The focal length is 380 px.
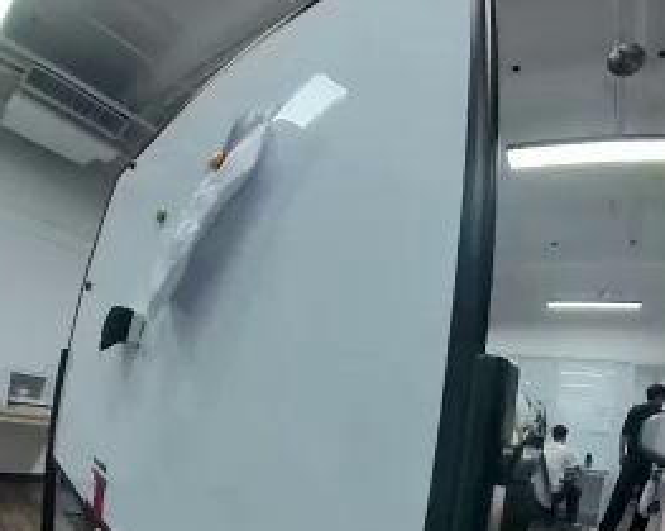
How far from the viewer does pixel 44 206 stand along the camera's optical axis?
10.131 ft

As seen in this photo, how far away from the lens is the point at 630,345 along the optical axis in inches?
169.64

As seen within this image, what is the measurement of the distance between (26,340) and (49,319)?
25.2 cm

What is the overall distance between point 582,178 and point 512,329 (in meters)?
2.578

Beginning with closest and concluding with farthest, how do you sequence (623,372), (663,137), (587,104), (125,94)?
(663,137) < (587,104) < (125,94) < (623,372)

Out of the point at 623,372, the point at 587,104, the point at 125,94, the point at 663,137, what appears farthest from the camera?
the point at 623,372

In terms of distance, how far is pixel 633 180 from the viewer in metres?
3.099

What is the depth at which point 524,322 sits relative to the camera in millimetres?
5111

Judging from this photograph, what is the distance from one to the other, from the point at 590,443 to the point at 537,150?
13.619 feet

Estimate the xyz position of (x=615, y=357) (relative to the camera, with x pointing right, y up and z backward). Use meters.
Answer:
(3.898, -1.071, -4.333)

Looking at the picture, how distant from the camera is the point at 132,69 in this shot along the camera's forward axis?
9.309 ft

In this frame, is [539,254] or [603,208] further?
[539,254]

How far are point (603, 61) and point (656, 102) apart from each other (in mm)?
574

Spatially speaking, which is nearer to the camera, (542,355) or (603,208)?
(603,208)

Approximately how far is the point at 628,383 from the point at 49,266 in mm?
6701

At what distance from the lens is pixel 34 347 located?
275.9 cm

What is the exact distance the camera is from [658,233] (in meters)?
3.617

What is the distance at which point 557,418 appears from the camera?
433.1 cm

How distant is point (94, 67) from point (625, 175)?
458.1 centimetres

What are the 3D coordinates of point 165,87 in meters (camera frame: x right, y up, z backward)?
(-1.299, 1.442, -2.969)

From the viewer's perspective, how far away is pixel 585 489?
344.2 cm

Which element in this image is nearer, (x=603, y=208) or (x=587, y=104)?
(x=587, y=104)

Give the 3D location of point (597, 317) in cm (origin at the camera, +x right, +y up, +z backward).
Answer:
(374.5, -55.2, -466.6)
